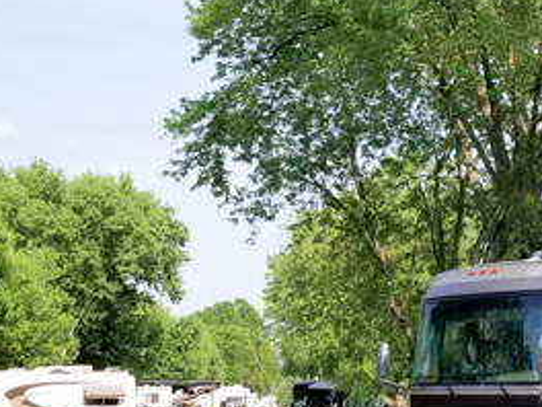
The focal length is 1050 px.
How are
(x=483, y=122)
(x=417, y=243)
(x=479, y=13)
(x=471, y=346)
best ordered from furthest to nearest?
(x=417, y=243) → (x=483, y=122) → (x=479, y=13) → (x=471, y=346)

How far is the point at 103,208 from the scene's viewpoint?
6288 cm

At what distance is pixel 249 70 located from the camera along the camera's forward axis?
24556mm

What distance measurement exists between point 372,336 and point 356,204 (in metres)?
15.3

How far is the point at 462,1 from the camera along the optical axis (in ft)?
65.1

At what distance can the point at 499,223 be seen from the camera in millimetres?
21828

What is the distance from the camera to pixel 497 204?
21523mm

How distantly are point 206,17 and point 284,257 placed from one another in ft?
107

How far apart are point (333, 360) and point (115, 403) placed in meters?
16.7

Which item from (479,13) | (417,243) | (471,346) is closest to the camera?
(471,346)

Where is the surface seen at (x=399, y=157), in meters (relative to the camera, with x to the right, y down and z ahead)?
(3.48, -1.25, 28.22)

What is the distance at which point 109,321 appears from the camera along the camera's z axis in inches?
2514

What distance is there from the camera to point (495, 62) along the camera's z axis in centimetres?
2087

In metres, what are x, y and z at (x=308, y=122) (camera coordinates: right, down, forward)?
(0.91, -1.91, 24.65)

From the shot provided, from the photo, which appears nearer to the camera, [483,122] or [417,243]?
[483,122]

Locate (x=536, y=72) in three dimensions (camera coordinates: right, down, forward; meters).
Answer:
(5.25, -2.57, 20.32)

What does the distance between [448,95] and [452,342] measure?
8.90m

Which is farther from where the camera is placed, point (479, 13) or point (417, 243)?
point (417, 243)

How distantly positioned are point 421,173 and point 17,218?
109 feet

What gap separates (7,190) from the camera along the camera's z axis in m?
61.4

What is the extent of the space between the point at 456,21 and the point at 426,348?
7812 millimetres

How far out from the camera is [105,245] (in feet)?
206
